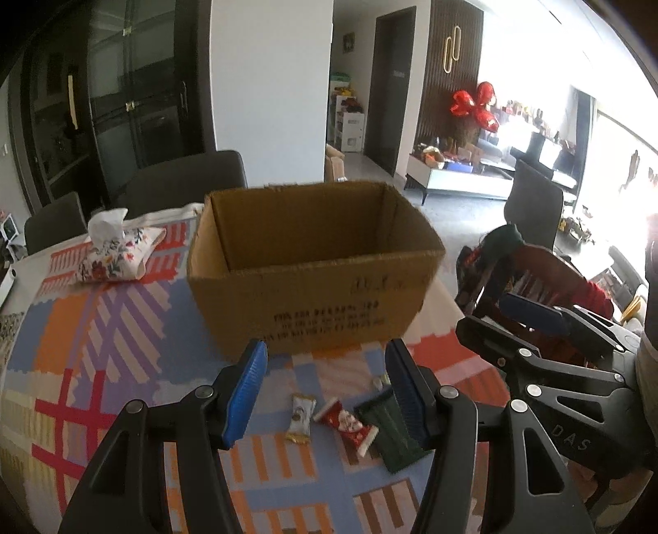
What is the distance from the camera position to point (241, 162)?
23.68 inches

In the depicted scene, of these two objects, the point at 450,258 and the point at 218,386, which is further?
the point at 450,258

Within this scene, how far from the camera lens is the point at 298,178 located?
137.6cm

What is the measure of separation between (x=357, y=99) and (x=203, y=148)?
2909mm

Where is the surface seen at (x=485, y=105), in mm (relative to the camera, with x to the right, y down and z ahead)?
(1614, -1761, 1717)

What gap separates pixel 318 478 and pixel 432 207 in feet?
7.902

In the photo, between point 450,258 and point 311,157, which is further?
point 450,258

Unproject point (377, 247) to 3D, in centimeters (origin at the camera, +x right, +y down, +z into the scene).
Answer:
(7.7, -4.9, 37.4)

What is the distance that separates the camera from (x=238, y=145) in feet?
3.735

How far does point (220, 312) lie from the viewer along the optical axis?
20.8 cm

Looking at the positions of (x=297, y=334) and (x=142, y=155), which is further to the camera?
(x=142, y=155)

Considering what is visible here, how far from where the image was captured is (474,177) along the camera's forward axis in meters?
2.053

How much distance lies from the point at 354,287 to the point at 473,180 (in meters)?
2.562

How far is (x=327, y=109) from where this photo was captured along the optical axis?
112.3 centimetres

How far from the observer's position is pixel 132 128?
91.7cm

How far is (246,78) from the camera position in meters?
0.893

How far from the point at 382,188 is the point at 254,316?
226 millimetres
